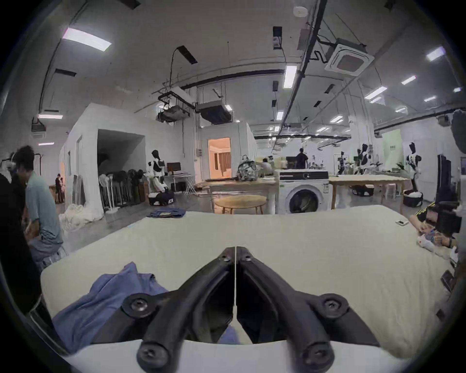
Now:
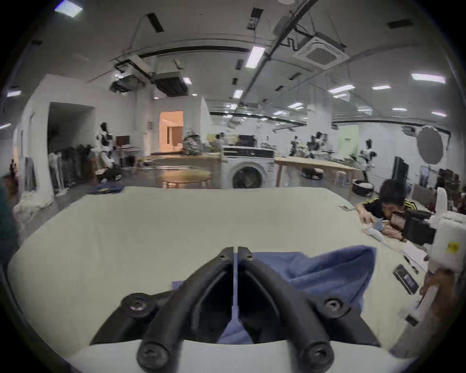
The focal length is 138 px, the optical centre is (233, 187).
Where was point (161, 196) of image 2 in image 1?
[222, 222]
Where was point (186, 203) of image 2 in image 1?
[249, 229]
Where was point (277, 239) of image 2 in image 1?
[345, 262]
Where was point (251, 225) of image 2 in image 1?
[318, 250]
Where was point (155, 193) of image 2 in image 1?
[215, 219]
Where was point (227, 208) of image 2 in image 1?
[291, 234]
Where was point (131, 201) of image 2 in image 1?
[192, 226]
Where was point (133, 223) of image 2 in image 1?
[198, 248]
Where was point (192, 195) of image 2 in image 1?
[253, 221]
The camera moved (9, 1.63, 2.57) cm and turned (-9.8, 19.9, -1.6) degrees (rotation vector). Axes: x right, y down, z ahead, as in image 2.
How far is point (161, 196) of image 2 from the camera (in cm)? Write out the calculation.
Same point in image 1: (222, 222)
Lens distortion: too large to triangulate
Depth ~ 88.6 cm
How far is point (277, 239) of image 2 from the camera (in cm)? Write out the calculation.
Same point in image 1: (345, 262)
Lens distortion: too large to triangulate
Depth ~ 50.6 cm
